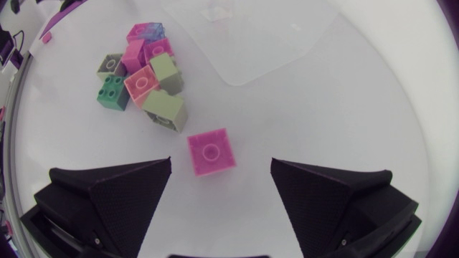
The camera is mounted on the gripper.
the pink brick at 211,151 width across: 3.1 centimeters.
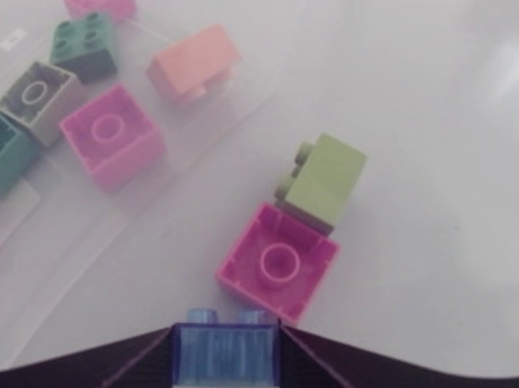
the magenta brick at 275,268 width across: 3.2 centimeters.
